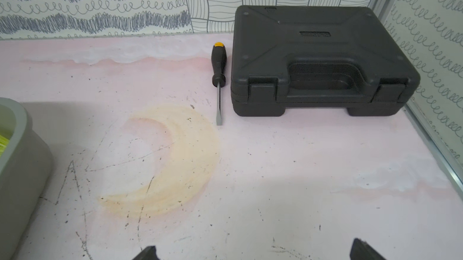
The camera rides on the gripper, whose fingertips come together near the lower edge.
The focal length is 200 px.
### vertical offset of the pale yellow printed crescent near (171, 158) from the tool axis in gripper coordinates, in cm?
The gripper should go 3.7 centimeters down.

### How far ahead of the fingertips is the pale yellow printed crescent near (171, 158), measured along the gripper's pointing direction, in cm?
About 14.4 centimeters, forward only.

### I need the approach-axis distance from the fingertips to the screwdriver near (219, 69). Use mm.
259 millimeters ahead.

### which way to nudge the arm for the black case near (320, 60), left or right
I'm going with right.

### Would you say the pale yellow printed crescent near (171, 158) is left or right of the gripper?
The answer is left.

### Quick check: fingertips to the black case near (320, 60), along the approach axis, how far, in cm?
20.4 centimeters.

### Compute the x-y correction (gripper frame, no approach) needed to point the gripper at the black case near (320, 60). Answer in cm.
It's 8.1 centimeters right and 6.1 centimeters up in the gripper's frame.

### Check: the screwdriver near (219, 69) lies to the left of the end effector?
yes

